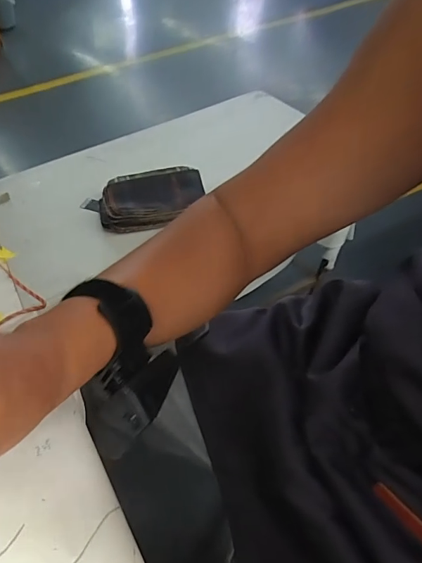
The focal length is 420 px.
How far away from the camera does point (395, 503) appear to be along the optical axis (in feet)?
1.331

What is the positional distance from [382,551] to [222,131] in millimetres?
1112

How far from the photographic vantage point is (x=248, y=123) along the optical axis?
1.288 meters

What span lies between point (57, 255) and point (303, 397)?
21.71 inches

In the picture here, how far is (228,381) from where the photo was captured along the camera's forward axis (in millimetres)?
515

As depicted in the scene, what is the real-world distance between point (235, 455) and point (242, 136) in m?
1.010

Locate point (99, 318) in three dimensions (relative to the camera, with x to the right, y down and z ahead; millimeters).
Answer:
(-72, 24, 255)

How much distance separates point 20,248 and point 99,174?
32.8cm

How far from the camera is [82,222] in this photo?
0.875 metres

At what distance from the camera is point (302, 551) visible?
1.411ft

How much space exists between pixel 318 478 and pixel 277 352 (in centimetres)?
14.4

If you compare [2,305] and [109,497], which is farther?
[2,305]

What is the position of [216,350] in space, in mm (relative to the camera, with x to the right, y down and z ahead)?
(2, 89, 535)

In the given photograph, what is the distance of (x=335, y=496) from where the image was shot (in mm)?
420

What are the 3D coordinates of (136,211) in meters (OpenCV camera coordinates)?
(-0.155, -0.137, 0.823)

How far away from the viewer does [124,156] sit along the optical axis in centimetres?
114.9

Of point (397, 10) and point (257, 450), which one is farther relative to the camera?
point (257, 450)

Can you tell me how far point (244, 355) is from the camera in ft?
1.732

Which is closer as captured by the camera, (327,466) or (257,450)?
(327,466)

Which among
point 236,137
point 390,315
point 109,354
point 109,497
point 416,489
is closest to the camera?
point 109,354

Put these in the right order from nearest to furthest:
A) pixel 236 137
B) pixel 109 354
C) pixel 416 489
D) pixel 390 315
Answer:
pixel 109 354, pixel 416 489, pixel 390 315, pixel 236 137

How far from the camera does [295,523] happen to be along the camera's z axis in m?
0.446

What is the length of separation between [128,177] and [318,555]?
0.731 metres
